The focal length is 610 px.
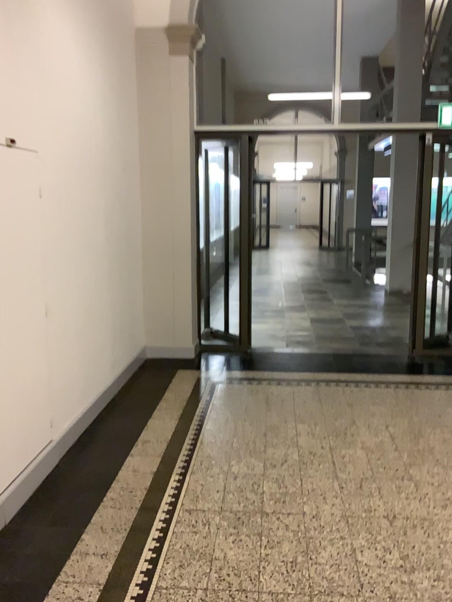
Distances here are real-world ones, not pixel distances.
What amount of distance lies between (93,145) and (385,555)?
3188mm

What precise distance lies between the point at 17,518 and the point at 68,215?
1.73m

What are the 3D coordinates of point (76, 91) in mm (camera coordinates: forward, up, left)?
(3855, 1339, 952)

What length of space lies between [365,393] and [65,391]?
218cm

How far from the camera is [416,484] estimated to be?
3112 millimetres

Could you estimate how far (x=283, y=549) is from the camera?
2.57 metres

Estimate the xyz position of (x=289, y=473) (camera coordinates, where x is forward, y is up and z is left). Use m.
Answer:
(3.27, -0.93, -0.34)

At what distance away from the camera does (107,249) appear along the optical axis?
4.64m

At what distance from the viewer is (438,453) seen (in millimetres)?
3475

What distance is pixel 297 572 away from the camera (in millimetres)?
2422

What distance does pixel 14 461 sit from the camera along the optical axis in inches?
118

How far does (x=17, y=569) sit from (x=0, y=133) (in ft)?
6.14

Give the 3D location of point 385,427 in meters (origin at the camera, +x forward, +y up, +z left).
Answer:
(3.87, -0.81, -1.02)

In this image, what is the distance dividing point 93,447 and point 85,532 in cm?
96

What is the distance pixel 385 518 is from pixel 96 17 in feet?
12.3

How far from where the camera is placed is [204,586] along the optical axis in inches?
92.1

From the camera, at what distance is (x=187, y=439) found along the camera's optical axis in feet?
12.2

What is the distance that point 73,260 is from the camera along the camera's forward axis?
12.4 ft
